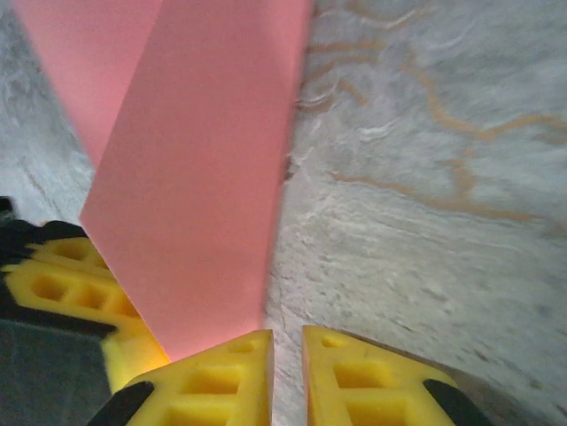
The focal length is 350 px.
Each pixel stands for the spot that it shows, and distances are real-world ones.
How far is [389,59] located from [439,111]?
0.051ft

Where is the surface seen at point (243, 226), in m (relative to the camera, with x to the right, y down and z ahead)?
(-0.013, 0.004, 0.108)

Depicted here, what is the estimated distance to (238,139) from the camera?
0.330 feet

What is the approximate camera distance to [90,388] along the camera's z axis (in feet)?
0.309

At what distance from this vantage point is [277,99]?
9.3 centimetres

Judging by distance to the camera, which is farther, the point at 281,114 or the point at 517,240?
the point at 281,114

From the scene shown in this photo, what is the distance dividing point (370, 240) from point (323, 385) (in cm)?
3.6

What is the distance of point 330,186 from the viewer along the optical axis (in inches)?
3.49

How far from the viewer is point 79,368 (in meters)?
0.091

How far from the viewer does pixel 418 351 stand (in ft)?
0.267

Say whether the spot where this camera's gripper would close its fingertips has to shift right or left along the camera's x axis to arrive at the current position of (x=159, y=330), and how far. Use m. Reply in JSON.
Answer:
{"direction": "left", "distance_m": 0.039}

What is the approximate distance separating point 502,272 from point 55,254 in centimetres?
12.8

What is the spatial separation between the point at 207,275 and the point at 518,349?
84mm

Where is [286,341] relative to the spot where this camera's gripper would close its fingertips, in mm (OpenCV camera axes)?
(0, 7, 20)

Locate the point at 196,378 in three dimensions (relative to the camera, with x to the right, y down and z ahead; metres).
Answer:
(-0.018, 0.034, 0.071)

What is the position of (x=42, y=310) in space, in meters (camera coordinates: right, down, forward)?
(-0.064, 0.026, 0.091)

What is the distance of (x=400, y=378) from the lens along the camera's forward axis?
6.5 centimetres

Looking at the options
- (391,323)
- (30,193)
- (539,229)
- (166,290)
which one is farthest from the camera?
(30,193)

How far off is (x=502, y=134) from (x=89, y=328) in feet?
0.346

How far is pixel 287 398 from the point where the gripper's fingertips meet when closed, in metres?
0.040

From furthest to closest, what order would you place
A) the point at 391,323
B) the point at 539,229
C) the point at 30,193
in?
the point at 30,193 → the point at 391,323 → the point at 539,229

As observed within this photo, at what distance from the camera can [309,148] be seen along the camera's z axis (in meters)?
0.091

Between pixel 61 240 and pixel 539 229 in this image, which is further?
pixel 61 240

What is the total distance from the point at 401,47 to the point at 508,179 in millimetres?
33

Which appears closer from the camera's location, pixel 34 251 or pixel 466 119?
pixel 466 119

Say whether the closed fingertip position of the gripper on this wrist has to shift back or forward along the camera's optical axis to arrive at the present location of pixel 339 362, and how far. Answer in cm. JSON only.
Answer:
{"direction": "back", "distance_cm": 2.2}

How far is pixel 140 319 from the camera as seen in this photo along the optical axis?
10.2cm
